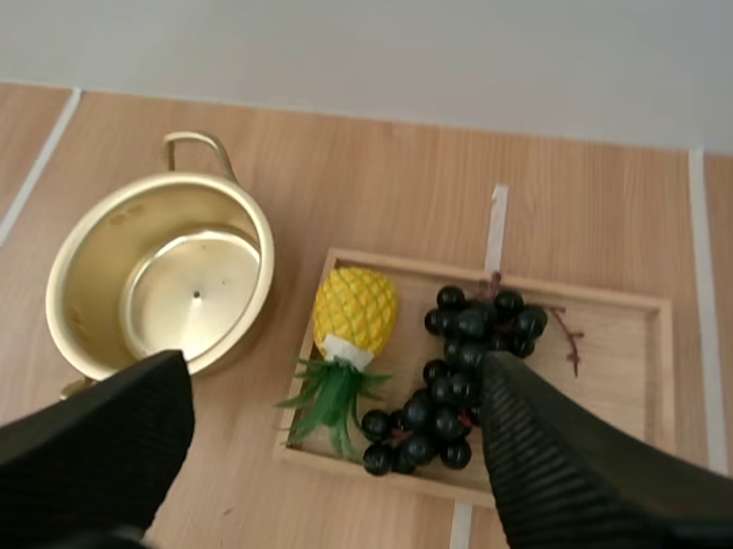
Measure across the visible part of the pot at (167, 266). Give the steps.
True span ≈ 16.7 cm
Edge pixels: (49, 276), (272, 237)
Span in pixels = √((272 − 49)² + (276 − 237)²) = 226 px
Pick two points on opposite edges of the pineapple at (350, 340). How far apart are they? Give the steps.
True span ≈ 10.9 cm
Edge pixels: (320, 425), (375, 271)
Span in pixels = √((375 − 320)² + (425 − 271)²) = 164 px
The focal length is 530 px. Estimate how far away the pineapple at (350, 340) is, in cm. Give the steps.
Distance = focal length × true span / span in pixels = 530 × 10.9 / 164 = 35.2 cm
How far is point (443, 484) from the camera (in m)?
0.340
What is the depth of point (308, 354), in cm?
38.6
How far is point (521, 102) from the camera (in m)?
0.446
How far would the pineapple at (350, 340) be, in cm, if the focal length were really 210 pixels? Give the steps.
Distance = focal length × true span / span in pixels = 210 × 10.9 / 164 = 14.0 cm
